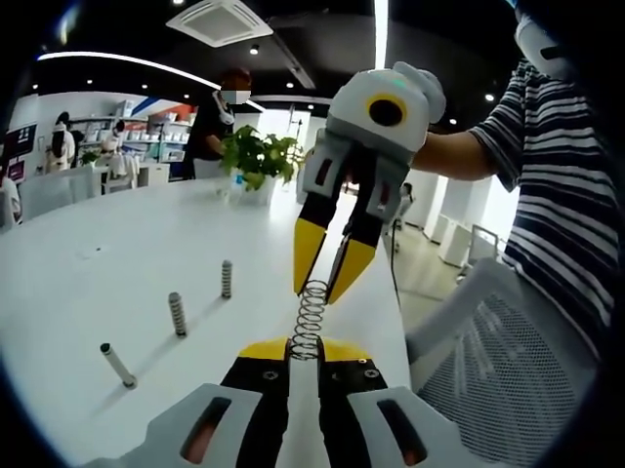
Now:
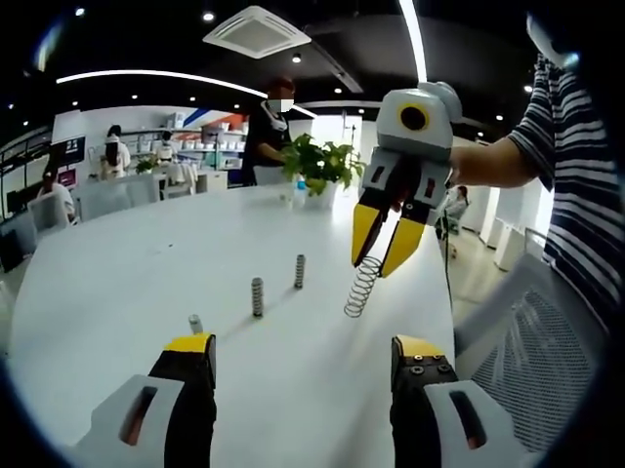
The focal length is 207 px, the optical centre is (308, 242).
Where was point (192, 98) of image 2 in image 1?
[144, 86]
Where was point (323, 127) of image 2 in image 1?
[269, 121]
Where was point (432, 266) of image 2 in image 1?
[378, 271]
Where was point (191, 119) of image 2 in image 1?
[140, 108]
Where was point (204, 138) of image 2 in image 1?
[150, 129]
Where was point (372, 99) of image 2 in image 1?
[323, 96]
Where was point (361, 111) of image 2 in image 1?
[311, 107]
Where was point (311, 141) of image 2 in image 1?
[252, 133]
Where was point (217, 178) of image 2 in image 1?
[158, 171]
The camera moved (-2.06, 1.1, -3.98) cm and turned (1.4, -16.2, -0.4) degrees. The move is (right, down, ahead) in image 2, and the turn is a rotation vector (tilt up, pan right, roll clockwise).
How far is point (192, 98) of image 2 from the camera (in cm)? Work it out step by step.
Same point in image 1: (144, 86)
Lens distortion: too large to triangulate
Depth by eye ≈ 358.7 cm
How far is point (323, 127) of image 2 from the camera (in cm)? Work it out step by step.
Same point in image 1: (269, 121)
Lens distortion: too large to triangulate
Depth by eye ≈ 535.9 cm
